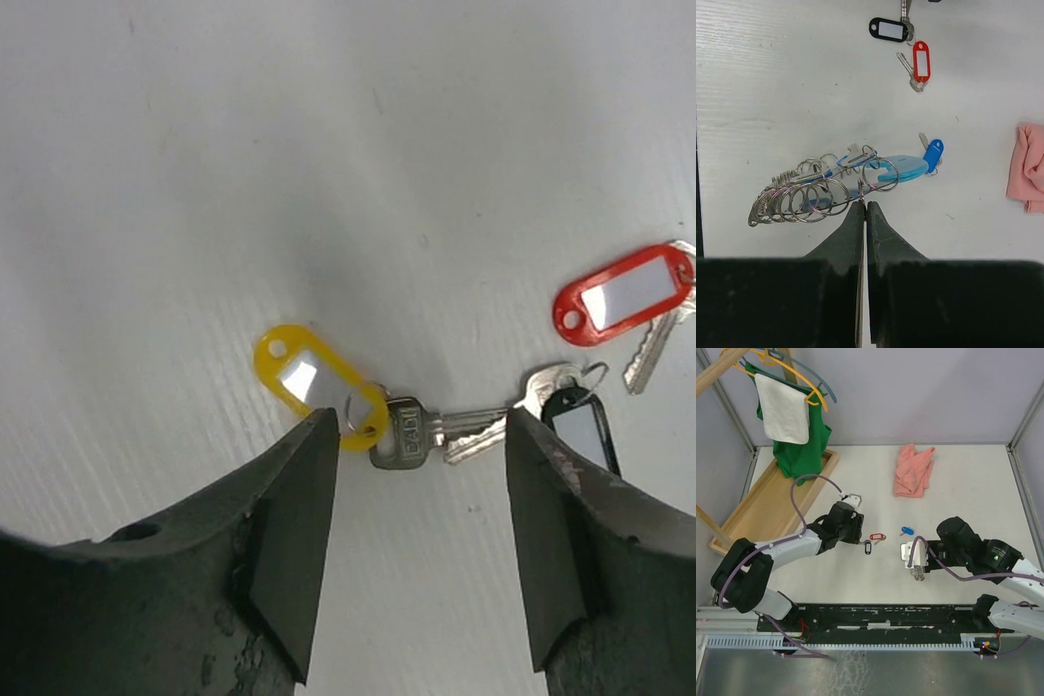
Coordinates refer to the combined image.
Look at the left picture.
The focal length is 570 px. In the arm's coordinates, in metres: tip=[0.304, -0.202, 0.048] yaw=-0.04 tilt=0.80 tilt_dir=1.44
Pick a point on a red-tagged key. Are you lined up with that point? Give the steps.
Red-tagged key: pixel (631, 291)
Where the gripper would land if it went straight down: (409, 398)
Error right in the picture ≈ 0.072 m
Error up in the picture ≈ 0.034 m
Picture right, in the arm's axes = (cos(yaw), sin(yaw)) = (cos(-0.04), sin(-0.04)) = (0.999, -0.040)
Picture up, in the arm's axes = (-sin(yaw), cos(yaw)) = (0.040, 0.999)
Move = error right * picture right + error up * picture up = 0.072 * (0.999, -0.040) + 0.034 * (0.040, 0.999) = (0.073, 0.031) m
Goal = tip + move = (0.304, -0.202) + (0.073, 0.031) = (0.377, -0.171) m
Distance to move = sqrt(0.073^2 + 0.031^2) = 0.079 m
Lined up (within 0.02 m)? 0.079 >= 0.02, so no
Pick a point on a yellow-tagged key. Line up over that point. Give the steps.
Yellow-tagged key: pixel (327, 385)
Where the gripper would land if it went straight down: (409, 398)
Error right in the picture ≈ -0.026 m
Error up in the picture ≈ 0.005 m
Picture right, in the arm's axes = (cos(yaw), sin(yaw)) = (cos(-0.04), sin(-0.04)) = (0.999, -0.040)
Picture up, in the arm's axes = (-sin(yaw), cos(yaw)) = (0.040, 0.999)
Move = error right * picture right + error up * picture up = -0.026 * (0.999, -0.040) + 0.005 * (0.040, 0.999) = (-0.026, 0.006) m
Goal = tip + move = (0.304, -0.202) + (-0.026, 0.006) = (0.278, -0.196) m
Distance to move = sqrt((-0.026)^2 + 0.006^2) = 0.027 m
Lined up before the move (within 0.02 m)? 0.027 >= 0.02, so no
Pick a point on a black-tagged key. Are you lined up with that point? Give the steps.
Black-tagged key: pixel (580, 429)
Where the gripper would land if it went straight down: (409, 398)
Error right in the picture ≈ 0.057 m
Error up in the picture ≈ -0.012 m
Picture right, in the arm's axes = (cos(yaw), sin(yaw)) = (cos(-0.04), sin(-0.04)) = (0.999, -0.040)
Picture up, in the arm's axes = (-sin(yaw), cos(yaw)) = (0.040, 0.999)
Move = error right * picture right + error up * picture up = 0.057 * (0.999, -0.040) + (-0.012) * (0.040, 0.999) = (0.056, -0.014) m
Goal = tip + move = (0.304, -0.202) + (0.056, -0.014) = (0.360, -0.216) m
Distance to move = sqrt(0.056^2 + (-0.014)^2) = 0.058 m
Lined up (within 0.02 m)? 0.058 >= 0.02, so no
